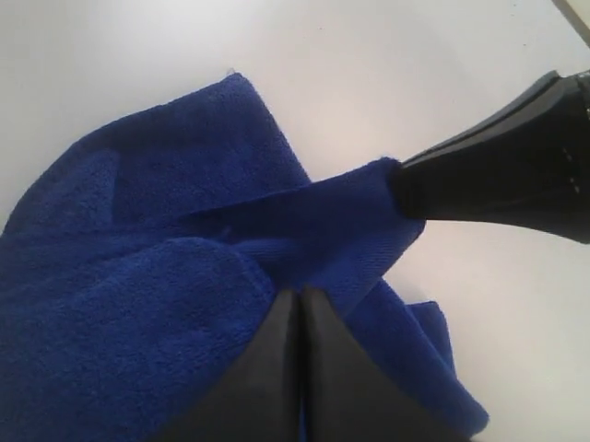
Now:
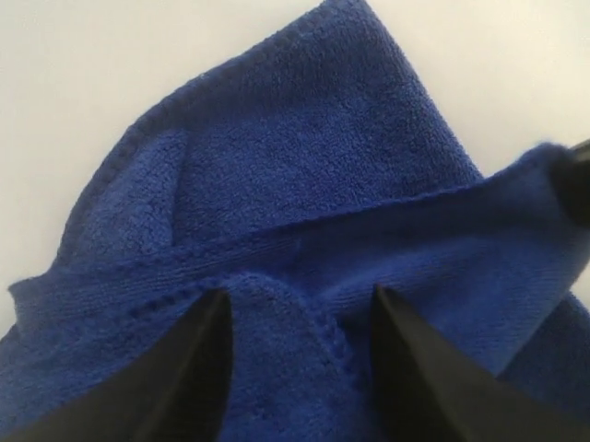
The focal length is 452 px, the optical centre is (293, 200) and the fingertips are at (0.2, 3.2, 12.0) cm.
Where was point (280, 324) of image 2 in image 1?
[220, 268]
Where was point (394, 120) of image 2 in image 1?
[269, 162]
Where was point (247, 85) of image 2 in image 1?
[167, 125]
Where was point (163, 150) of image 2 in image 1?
[102, 161]
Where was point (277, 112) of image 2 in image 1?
[186, 149]
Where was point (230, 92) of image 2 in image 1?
[153, 128]
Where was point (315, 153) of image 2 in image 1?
[215, 180]
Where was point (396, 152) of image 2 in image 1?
[272, 184]
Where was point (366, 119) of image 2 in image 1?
[251, 160]
